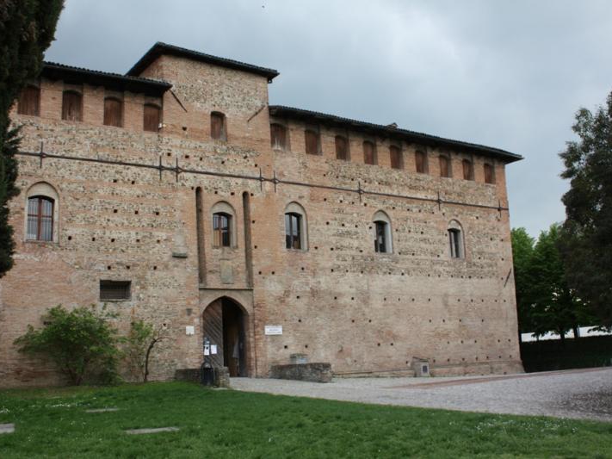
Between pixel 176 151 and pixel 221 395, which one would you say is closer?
pixel 221 395

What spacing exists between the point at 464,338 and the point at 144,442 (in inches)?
857

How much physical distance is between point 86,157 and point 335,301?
33.6 ft

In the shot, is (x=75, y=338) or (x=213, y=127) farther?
(x=213, y=127)

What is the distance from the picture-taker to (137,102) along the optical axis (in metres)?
23.3

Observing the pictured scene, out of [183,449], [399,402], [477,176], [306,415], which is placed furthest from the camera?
[477,176]

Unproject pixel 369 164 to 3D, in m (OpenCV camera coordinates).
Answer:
(2.60, -2.63, 28.22)

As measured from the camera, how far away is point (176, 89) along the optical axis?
24.0 m

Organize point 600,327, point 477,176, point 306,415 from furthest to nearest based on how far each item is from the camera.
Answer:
point 600,327
point 477,176
point 306,415

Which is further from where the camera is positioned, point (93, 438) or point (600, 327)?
point (600, 327)

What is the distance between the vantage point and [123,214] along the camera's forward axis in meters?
22.1

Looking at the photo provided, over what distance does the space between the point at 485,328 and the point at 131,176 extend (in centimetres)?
1650

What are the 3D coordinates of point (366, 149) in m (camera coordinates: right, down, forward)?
(2.48, -3.29, 28.46)

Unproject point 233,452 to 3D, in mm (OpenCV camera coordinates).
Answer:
(-902, 2781, 8646)

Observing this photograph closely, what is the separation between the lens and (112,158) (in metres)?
22.4

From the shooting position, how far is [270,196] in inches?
994

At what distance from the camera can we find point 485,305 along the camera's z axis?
3025 centimetres

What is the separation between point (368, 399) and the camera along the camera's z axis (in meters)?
15.2

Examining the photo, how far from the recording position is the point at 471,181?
31.3 metres

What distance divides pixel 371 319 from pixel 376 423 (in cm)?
1621

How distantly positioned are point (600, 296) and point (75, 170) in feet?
65.9

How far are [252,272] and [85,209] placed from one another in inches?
236

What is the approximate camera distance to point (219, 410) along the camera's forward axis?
1291cm
